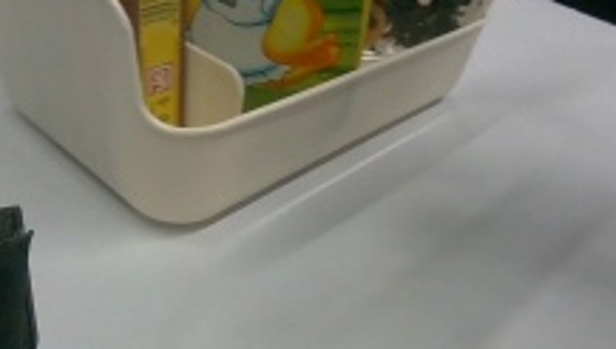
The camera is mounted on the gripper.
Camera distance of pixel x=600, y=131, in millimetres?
359 mm.

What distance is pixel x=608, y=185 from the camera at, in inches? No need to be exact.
12 in.

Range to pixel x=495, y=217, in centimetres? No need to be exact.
28 cm.

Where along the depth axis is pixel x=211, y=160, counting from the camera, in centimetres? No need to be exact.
21 cm.

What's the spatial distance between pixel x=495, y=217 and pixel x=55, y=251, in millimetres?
184 mm.

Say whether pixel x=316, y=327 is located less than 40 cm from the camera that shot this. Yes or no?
Yes.

